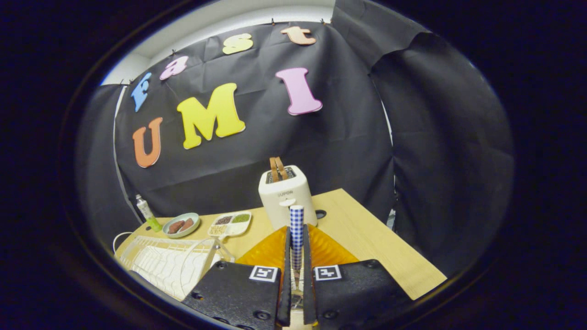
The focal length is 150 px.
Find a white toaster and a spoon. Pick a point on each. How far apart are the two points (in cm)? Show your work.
White toaster: at (286, 195), depth ≈ 30.6 cm
Spoon: at (296, 233), depth ≈ 11.7 cm
Offset across the image ≈ 2.2 cm
Depth offset = 30.6 - 11.7 = 18.9 cm
Distance = √(offset across the image² + depth offset²) = √(2.2² + 18.9²) = 19.0 cm
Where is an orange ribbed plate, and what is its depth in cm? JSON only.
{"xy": [328, 250], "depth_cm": 8.7}
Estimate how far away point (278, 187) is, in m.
0.314
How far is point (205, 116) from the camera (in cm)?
56.2
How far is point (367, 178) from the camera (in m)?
0.675
